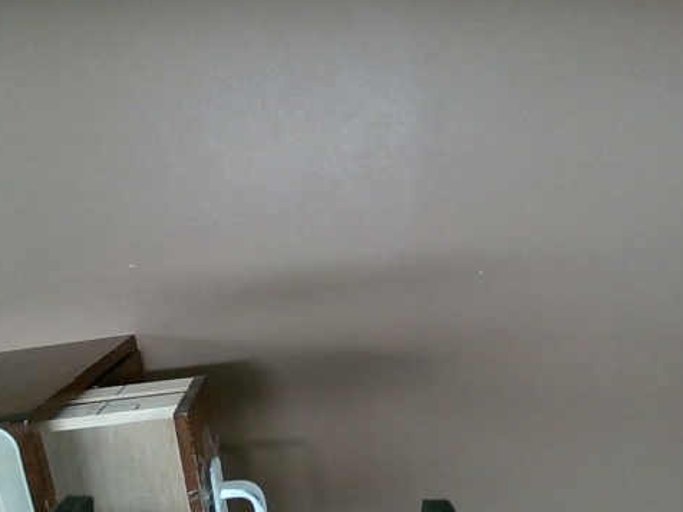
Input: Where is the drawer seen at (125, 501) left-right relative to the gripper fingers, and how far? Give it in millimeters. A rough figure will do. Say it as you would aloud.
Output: Left by one hundred three millimetres.
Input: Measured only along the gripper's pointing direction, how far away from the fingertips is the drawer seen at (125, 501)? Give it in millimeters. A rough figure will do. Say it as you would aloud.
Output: Two hundred two millimetres.
